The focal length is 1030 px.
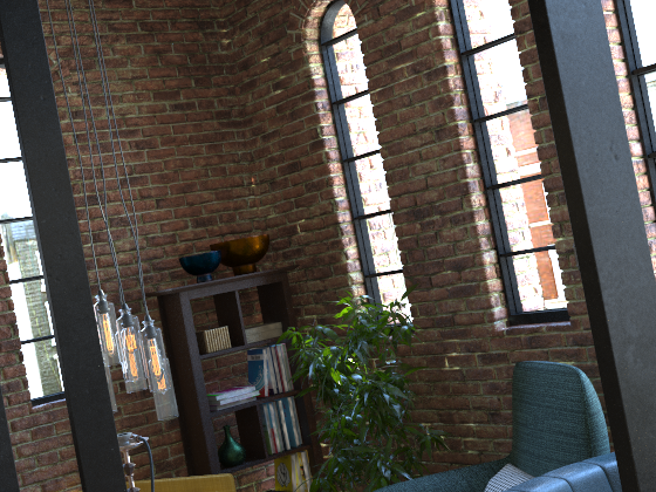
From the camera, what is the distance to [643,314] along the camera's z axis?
0.61 meters

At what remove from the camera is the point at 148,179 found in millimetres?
5520

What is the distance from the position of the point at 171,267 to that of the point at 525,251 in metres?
1.93

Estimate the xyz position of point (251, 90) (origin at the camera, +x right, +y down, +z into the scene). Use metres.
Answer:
(-0.44, -0.88, 5.86)

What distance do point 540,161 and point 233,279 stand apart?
5.54ft

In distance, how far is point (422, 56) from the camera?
4.81m

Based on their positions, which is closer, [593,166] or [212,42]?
[593,166]

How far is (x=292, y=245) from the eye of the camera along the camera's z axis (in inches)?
226

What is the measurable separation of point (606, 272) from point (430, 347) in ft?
14.7

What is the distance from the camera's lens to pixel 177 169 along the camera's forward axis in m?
5.65

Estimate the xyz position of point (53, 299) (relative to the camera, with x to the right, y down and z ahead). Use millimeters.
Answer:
(-311, 60, 1148)

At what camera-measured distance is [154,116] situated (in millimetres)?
5594

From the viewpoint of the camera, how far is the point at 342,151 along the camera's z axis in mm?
5489

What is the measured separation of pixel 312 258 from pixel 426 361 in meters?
0.93

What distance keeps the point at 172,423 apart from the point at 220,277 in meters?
0.86

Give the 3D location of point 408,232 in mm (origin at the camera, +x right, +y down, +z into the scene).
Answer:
(381, -65, 5036)

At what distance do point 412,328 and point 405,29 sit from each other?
139 centimetres

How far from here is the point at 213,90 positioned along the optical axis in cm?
586

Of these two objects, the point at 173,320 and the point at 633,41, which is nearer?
the point at 633,41

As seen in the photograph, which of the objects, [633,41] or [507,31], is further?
[507,31]

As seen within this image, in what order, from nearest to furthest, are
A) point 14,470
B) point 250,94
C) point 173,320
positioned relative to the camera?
point 14,470, point 173,320, point 250,94

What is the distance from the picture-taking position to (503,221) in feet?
15.7

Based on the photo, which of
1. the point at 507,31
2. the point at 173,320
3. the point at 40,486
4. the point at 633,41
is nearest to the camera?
the point at 633,41
